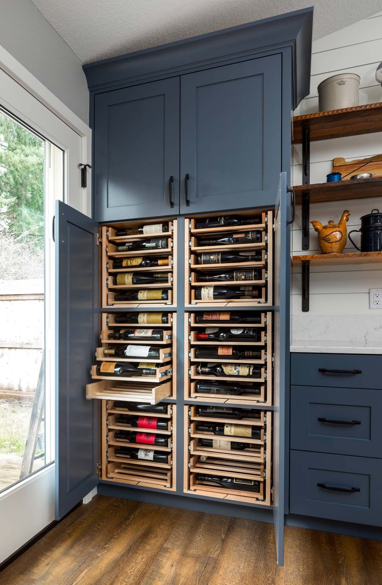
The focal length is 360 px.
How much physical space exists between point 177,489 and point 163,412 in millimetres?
429

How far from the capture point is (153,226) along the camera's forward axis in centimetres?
214

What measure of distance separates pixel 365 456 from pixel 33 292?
1.83 m

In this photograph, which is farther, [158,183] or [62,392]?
[158,183]

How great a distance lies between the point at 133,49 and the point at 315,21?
1.12 meters

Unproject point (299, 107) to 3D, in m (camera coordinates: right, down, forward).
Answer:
(0.71, -1.20, 2.32)

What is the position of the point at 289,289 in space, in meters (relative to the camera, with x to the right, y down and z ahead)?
(0.41, -0.01, 1.48)

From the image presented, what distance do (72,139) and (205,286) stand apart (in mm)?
1159

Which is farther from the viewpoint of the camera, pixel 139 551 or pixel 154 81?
pixel 154 81

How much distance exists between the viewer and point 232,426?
1.98 metres

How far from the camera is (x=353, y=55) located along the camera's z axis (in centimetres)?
221

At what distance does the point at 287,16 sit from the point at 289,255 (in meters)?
1.21

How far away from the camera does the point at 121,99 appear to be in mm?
2156

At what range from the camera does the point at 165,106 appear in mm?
2062

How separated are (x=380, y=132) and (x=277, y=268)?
1.30 meters

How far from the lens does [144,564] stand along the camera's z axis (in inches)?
62.5

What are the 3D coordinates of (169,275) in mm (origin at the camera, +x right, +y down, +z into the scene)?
(-125, -102, 2082)

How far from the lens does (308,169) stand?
7.37 feet

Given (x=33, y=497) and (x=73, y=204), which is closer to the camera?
(x=33, y=497)

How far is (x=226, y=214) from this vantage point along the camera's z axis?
2.01 metres

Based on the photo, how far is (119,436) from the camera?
2215 mm
